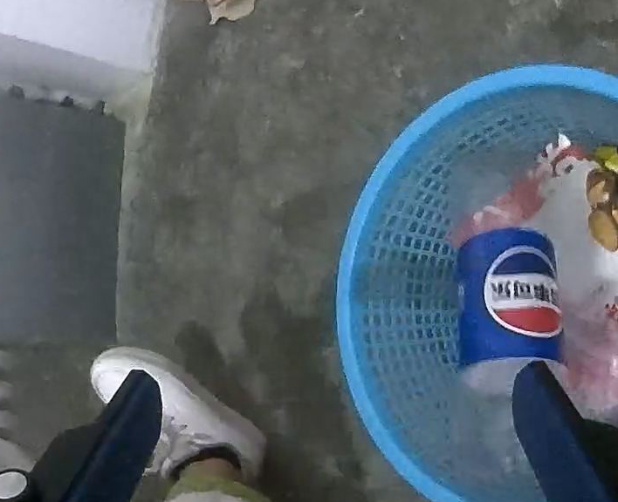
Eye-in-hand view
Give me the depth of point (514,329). The depth is 24.9 centimeters.
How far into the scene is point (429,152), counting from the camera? That's 32.3 centimeters.
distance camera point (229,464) 68.2 centimeters.
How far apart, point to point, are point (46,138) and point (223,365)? It's about 71.4 centimeters.
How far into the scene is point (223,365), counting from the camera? That's 82.5 centimeters.
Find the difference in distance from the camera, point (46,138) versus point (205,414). Roughly 41.6 centimeters farther from the camera.
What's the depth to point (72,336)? Estimated at 112.0 centimeters.
